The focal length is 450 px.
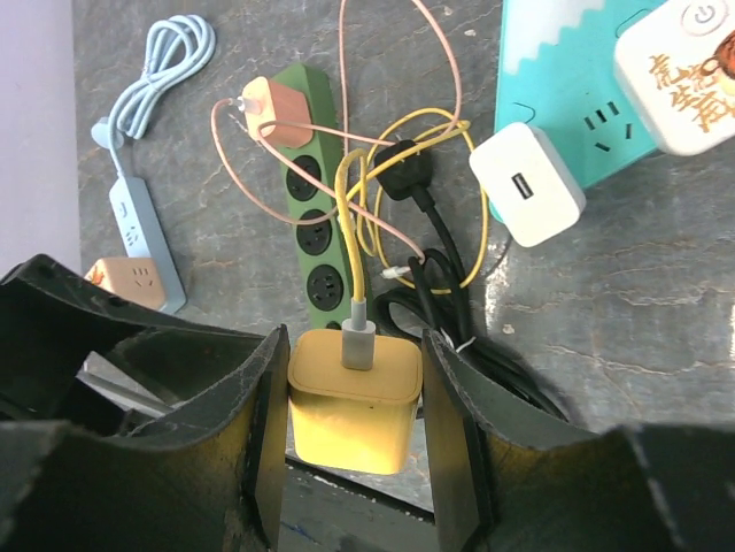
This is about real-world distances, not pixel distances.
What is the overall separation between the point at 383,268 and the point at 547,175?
175 mm

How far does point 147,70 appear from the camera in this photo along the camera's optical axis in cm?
48.2

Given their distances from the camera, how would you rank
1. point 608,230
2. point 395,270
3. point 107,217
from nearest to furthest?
point 608,230, point 395,270, point 107,217

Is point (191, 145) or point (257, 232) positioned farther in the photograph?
point (191, 145)

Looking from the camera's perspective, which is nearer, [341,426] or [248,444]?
[248,444]

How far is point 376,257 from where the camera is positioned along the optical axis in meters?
0.361

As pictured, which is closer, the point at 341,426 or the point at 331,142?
the point at 341,426

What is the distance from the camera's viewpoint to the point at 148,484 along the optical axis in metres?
0.049

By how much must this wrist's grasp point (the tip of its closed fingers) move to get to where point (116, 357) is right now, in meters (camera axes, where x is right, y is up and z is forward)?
(-0.121, -0.019, 0.071)

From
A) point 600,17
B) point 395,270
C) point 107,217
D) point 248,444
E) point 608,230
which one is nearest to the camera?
point 248,444

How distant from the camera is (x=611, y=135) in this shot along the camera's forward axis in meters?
0.231

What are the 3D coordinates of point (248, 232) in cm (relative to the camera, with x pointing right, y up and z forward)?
(-11.6, 4.4, 44.5)

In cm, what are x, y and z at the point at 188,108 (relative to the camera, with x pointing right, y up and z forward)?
(-19.4, 18.5, 49.0)

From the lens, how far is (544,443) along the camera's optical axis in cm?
6.2

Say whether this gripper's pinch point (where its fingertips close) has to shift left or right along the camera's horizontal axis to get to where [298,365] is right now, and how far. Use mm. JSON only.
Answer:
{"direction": "left", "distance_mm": 20}

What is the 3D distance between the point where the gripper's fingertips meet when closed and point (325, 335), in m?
0.013

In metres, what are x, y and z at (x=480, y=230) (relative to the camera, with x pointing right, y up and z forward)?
(0.079, 0.032, 0.310)

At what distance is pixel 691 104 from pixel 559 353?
0.163 meters

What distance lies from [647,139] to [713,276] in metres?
0.083

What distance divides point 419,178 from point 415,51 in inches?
4.04

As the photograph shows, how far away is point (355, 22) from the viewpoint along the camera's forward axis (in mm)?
358

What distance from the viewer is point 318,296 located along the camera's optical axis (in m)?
0.357

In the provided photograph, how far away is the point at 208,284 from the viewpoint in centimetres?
48.7

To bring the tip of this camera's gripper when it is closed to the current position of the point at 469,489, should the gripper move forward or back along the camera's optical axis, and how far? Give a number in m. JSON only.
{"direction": "back", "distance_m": 0.065}

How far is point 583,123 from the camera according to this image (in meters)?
0.236

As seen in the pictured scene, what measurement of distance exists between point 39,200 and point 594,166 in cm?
76.1

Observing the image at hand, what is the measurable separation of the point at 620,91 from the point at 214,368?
249 mm
